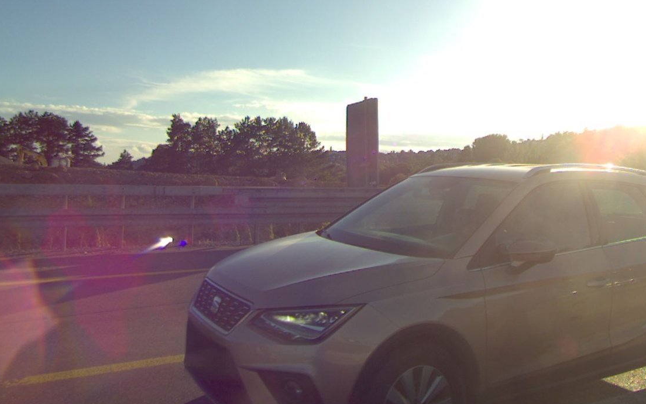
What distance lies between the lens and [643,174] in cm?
416

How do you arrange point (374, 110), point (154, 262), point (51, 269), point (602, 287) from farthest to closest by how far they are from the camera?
1. point (374, 110)
2. point (154, 262)
3. point (51, 269)
4. point (602, 287)

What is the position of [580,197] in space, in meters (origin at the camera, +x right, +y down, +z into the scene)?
(1.66, -0.03, 3.70)

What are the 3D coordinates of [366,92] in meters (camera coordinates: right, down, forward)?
(1.03, -2.47, 13.43)

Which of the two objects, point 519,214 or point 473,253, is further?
point 519,214

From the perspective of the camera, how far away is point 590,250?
3.47 metres

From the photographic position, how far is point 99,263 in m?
8.40

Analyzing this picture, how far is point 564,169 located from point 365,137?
9532mm

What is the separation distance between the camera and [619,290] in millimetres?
3553

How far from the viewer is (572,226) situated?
3.53 meters

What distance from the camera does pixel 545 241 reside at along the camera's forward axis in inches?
137

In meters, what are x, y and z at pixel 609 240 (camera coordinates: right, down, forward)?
(1.72, 0.22, 3.46)

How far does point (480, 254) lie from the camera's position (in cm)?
322

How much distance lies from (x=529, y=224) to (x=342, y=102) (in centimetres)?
985

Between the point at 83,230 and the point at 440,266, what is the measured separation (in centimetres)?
1474

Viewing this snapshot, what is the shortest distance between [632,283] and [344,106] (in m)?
10.9

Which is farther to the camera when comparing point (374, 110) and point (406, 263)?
point (374, 110)

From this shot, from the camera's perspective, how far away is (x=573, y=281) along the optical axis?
341cm

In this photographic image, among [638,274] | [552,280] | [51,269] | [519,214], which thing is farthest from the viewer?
[51,269]

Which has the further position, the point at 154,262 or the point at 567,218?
the point at 154,262

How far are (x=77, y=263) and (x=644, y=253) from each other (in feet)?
23.9

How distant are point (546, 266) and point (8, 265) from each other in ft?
24.5

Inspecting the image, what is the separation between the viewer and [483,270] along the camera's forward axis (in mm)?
3203
